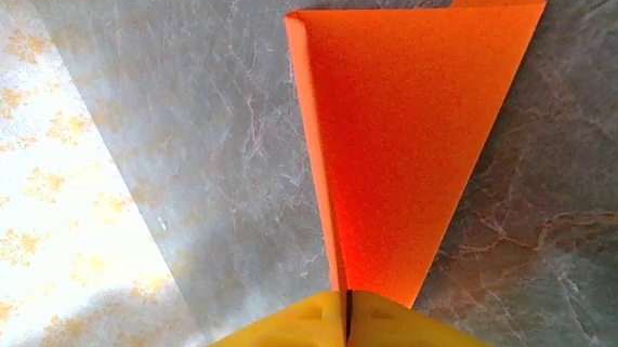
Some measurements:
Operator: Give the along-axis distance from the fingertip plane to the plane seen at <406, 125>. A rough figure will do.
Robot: 0.02 m.
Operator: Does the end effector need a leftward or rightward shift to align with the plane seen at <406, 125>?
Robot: Right.
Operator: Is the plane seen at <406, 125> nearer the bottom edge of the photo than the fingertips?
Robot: No.
